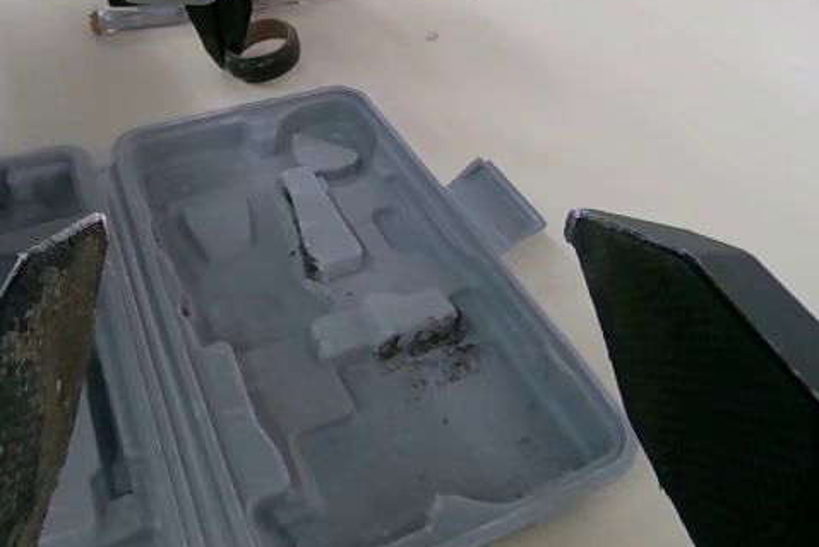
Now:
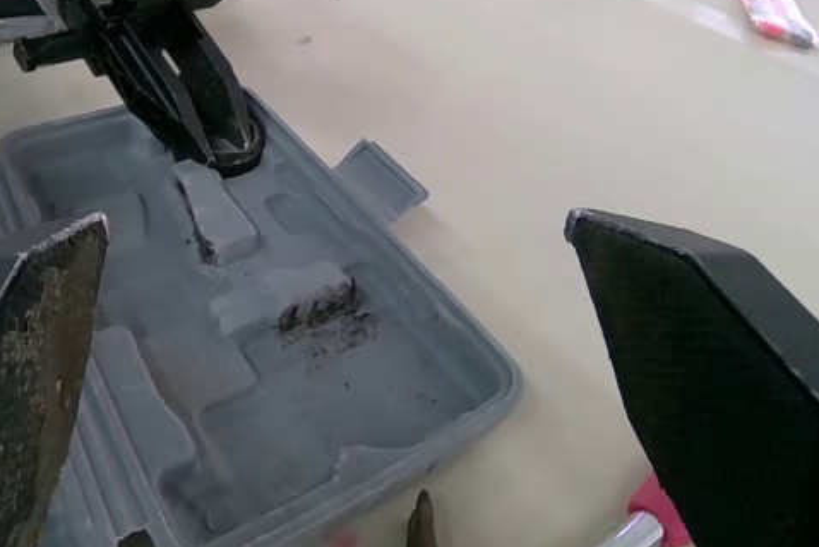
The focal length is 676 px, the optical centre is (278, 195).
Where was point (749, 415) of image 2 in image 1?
on the gripper
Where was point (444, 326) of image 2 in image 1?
[556, 372]
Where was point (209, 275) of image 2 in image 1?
[313, 291]
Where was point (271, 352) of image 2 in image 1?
[370, 378]
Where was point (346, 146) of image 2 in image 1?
[462, 163]
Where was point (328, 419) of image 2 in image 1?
[422, 458]
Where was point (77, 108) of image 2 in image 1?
[195, 107]
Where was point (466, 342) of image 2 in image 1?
[579, 392]
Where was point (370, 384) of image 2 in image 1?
[470, 426]
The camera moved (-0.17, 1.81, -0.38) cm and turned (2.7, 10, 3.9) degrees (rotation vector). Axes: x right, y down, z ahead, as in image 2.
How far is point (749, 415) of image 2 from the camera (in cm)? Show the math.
In image 1: it moves with the camera, so can't triangulate
Estimated depth: about 6.4 cm
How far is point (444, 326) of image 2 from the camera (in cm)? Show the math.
In image 1: (556, 372)
Lens distortion: small
Without the rotation = (556, 372) rotated by (-2.7, -10, -3.9) degrees = (440, 381)
Parallax in y = 381 - 326 = 55 px
Pixels from centre = 381 - 195 = 186 px
Depth = (focal length * move down - pixels from centre * move ahead) / parallax = (676 * 1.81 - 186 * (-0.38)) / 55 = (1223.56 - (-70.68)) / 55 = 1294.24 / 55 = 23.5 cm
